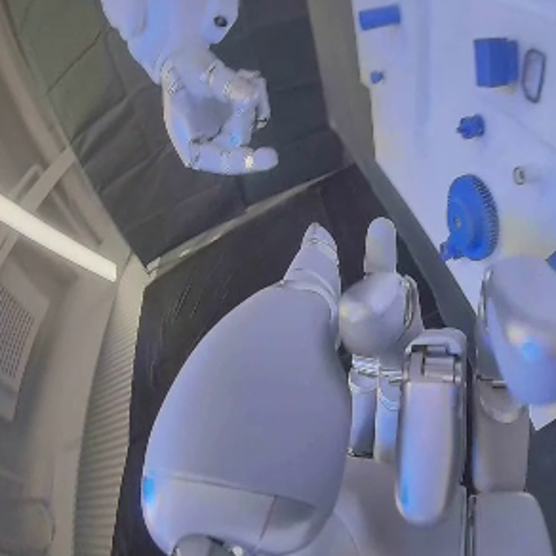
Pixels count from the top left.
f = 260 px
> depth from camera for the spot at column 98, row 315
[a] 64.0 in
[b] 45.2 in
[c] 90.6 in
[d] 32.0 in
[a] 64.0 in
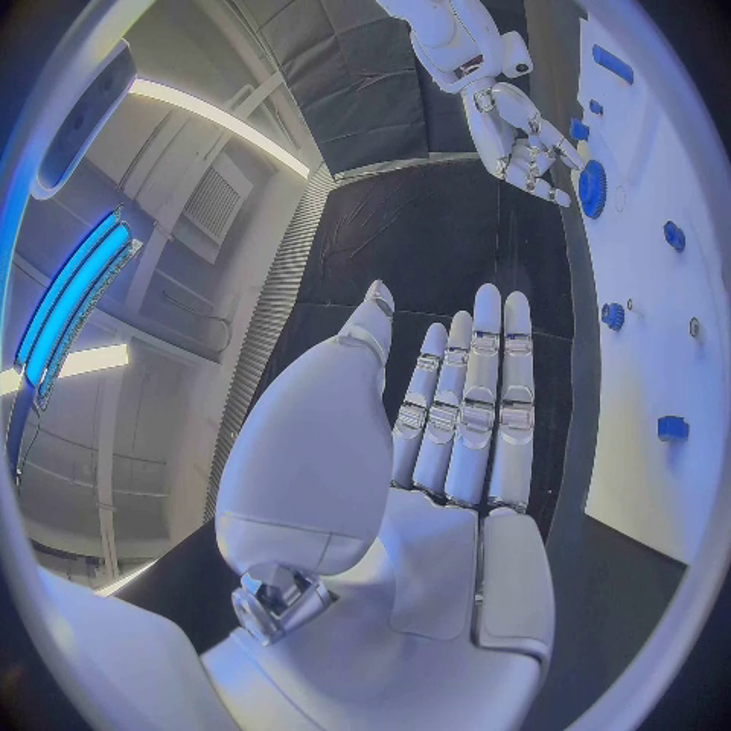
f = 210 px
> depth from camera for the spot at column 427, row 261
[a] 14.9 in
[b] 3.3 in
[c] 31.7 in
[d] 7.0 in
[c] 31.7 in
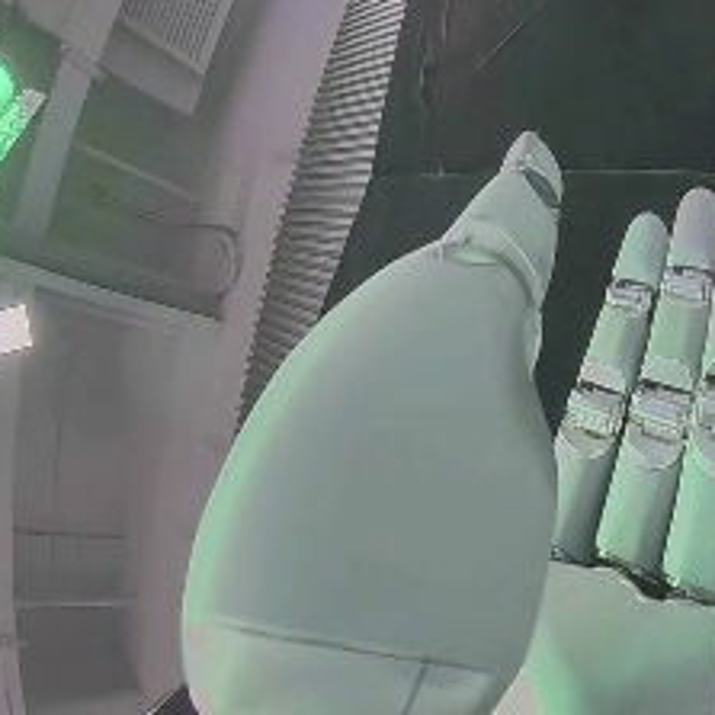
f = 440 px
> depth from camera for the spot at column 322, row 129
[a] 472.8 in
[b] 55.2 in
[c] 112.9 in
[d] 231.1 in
[b] 55.2 in
